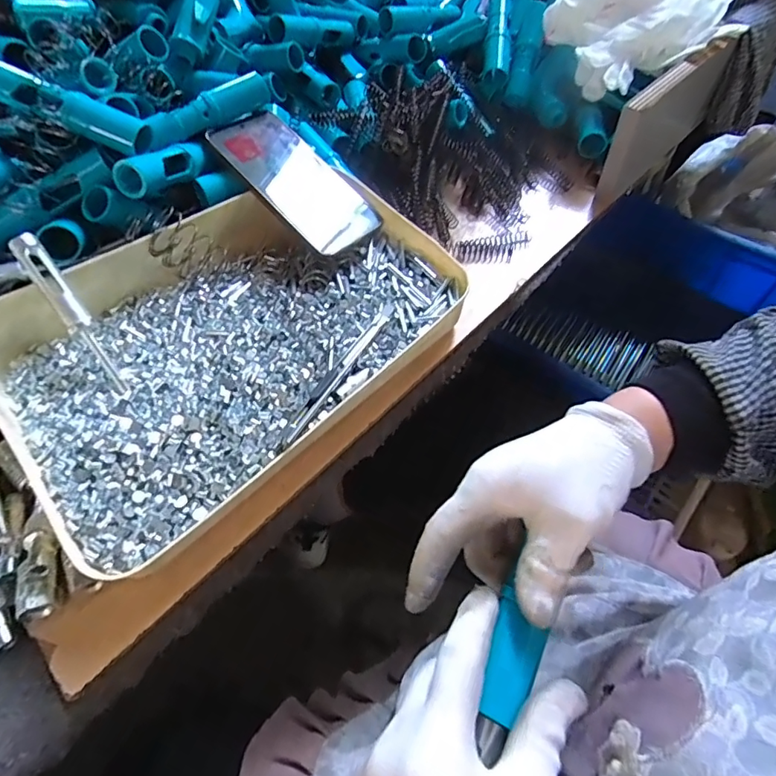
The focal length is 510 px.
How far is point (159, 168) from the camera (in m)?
0.407
